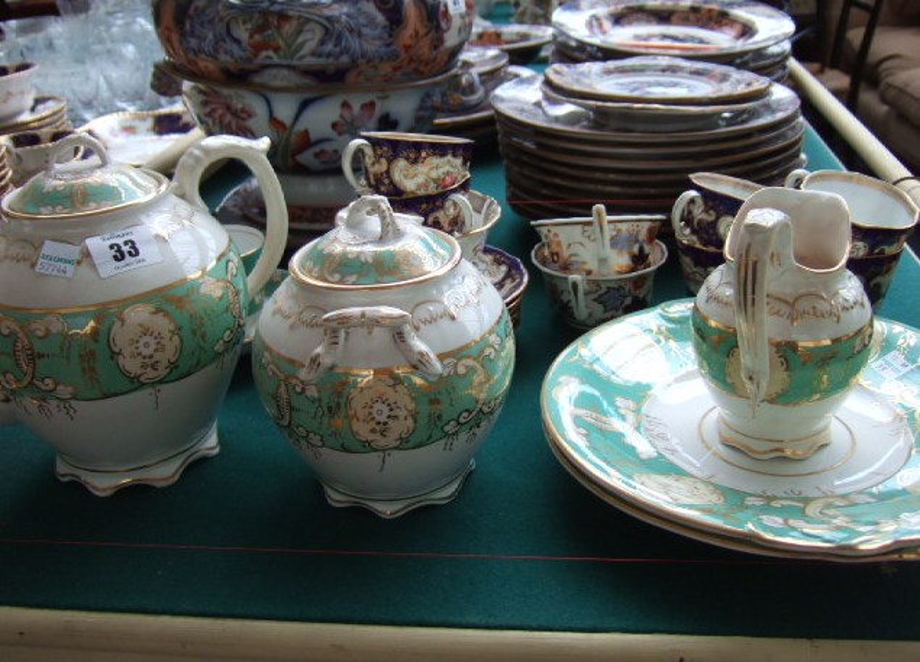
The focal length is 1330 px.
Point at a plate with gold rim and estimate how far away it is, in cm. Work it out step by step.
Position in the image: (658, 81)
Endpoints: (548, 78), (768, 84)
Span in the image = sqrt((768 - 548)**2 + (84 - 78)**2) = 220 px
Physical span ~ 17.6 cm
Depth = focal length * physical span / span in the image = 1330 * 17.6 / 220 = 106.4 cm
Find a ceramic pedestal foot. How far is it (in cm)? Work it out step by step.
Position in the image: (141, 472)
Endpoints: (61, 480), (219, 449)
Span in the image = sqrt((219 - 61)**2 + (480 - 449)**2) = 161 px
Physical span ~ 9.2 cm
Depth = focal length * physical span / span in the image = 1330 * 9.2 / 161 = 76.0 cm
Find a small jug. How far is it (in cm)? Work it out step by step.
Position in the image: (781, 325)
Endpoints: (770, 455), (796, 191)
Span in the image = sqrt((796 - 770)**2 + (455 - 191)**2) = 265 px
Physical span ~ 13.4 cm
Depth = focal length * physical span / span in the image = 1330 * 13.4 / 265 = 67.3 cm
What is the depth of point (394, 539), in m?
0.705
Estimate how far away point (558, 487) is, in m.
0.743
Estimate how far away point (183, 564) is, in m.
0.700
